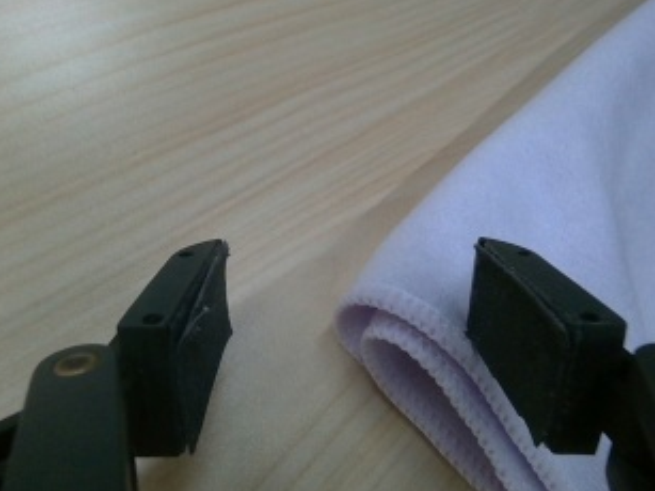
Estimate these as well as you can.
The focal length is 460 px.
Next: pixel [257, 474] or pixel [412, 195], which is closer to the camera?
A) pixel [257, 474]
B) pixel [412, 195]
A)
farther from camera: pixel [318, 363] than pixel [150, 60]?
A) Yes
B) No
B)
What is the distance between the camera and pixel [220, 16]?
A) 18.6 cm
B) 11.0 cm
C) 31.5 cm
A)
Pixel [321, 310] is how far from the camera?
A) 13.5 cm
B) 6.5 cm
A)
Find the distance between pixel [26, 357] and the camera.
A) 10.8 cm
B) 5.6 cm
A)
